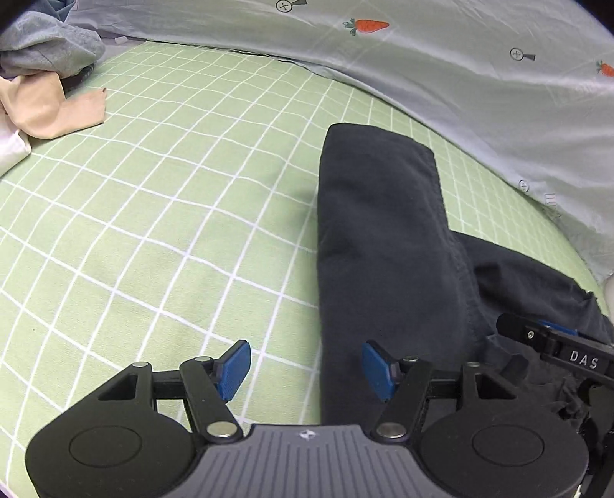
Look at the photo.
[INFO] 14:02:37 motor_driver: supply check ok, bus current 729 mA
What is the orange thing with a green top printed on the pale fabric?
A carrot

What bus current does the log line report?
729 mA

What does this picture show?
Black gripper fingers with blue tips are in front of dark folded cloth on a light green surface with white grid lines, with more fabric around the edges.

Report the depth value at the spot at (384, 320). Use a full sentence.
As far as I can tell, the spot at (384, 320) is 17.3cm from the camera.

